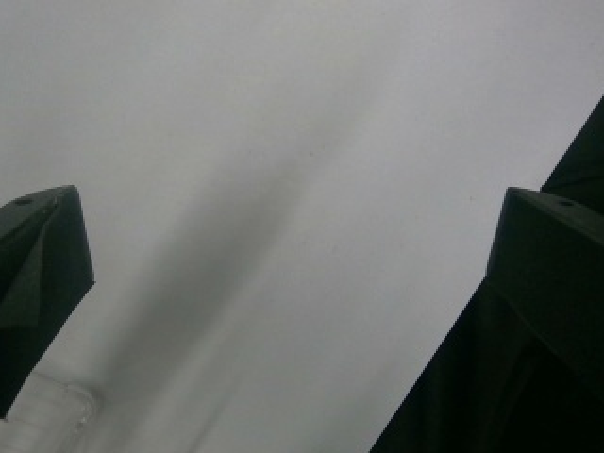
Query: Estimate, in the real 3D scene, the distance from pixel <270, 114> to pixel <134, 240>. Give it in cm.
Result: Roughly 6.7 centimeters in a straight line.
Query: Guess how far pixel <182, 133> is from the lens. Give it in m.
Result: That's 0.140 meters.
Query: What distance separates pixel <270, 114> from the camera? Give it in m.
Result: Its depth is about 0.149 meters.
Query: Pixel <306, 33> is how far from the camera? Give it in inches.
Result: It's roughly 5.8 inches from the lens.
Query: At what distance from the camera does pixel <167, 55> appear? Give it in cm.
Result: Roughly 13.4 centimeters from the viewpoint.
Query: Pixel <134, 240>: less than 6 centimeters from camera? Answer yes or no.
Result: No.
